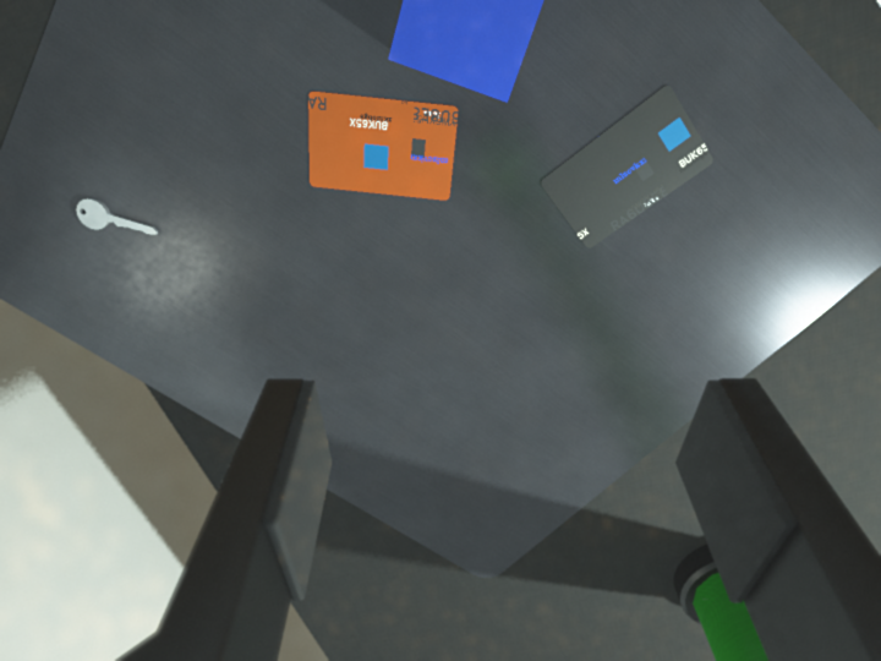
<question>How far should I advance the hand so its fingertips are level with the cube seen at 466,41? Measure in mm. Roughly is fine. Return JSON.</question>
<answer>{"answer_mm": 210}</answer>
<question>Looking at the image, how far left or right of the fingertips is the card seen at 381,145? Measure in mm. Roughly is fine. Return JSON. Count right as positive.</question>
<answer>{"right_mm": -49}</answer>
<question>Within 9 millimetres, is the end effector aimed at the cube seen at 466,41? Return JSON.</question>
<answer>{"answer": false}</answer>
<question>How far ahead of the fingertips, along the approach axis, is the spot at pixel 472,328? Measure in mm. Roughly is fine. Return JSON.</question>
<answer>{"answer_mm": 232}</answer>
